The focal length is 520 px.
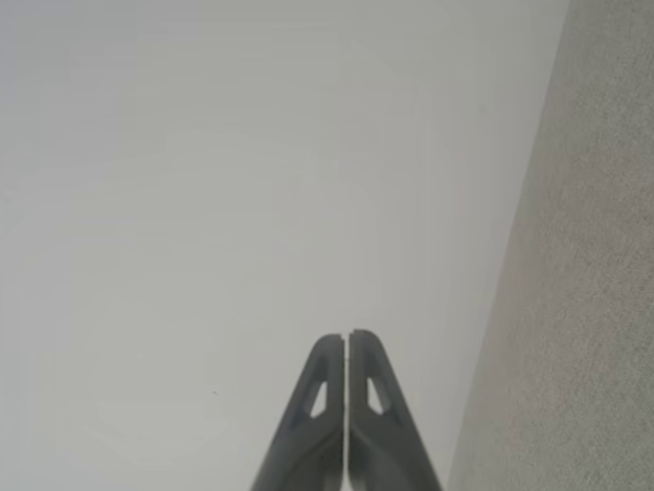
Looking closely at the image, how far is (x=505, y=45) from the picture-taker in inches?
20.90

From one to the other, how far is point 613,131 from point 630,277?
0.258 ft

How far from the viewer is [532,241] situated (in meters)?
0.374

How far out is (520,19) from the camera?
52.2 cm

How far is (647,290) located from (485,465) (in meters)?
0.291

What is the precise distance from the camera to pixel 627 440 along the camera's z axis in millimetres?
229

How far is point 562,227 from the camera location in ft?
1.038

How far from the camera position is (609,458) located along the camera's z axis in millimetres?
244

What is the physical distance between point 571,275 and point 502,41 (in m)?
0.329

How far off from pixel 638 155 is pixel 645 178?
12mm

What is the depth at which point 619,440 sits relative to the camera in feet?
0.773

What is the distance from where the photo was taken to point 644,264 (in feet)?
0.738

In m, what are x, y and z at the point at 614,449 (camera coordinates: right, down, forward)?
(0.137, 0.097, 0.239)

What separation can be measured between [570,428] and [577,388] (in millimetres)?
25

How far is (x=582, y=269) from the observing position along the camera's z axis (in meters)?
0.283

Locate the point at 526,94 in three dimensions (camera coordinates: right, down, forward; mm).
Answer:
(217, -164, 559)

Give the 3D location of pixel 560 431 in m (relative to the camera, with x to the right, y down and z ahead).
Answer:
(0.138, 0.110, 0.299)
